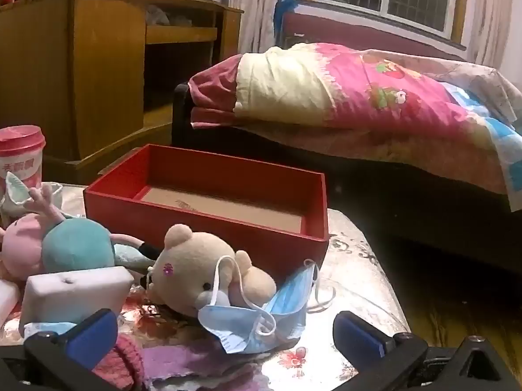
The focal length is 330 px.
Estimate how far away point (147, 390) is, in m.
0.225
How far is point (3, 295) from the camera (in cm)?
27.6
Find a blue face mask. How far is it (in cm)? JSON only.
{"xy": [266, 318], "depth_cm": 24.5}
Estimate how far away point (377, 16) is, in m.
2.197
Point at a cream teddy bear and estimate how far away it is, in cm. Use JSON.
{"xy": [204, 275], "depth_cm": 25.7}
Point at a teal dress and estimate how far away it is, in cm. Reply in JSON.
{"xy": [62, 244], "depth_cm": 28.2}
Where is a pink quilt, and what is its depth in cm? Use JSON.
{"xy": [377, 106], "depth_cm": 50.6}
